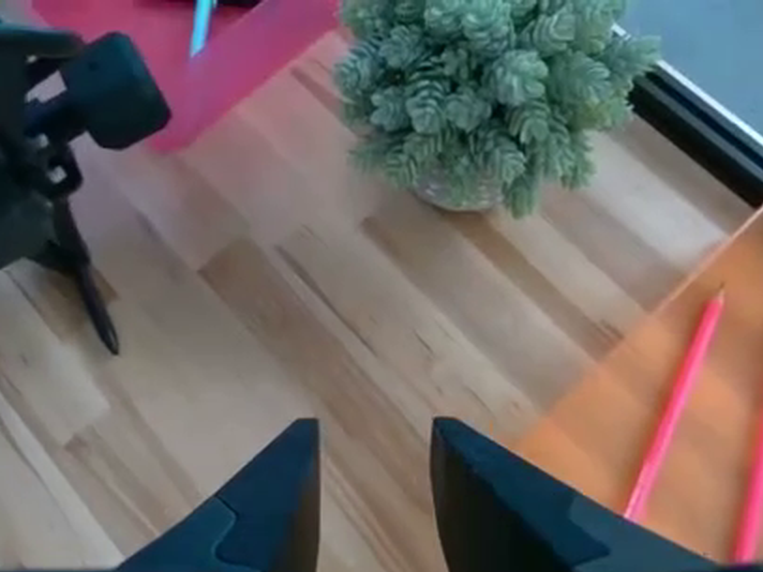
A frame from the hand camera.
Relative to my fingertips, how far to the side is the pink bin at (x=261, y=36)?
5.1 cm to the left
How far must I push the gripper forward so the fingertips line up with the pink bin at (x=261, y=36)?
32.3 cm
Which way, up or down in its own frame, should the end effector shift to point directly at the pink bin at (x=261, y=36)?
up
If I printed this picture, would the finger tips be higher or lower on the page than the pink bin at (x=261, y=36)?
lower
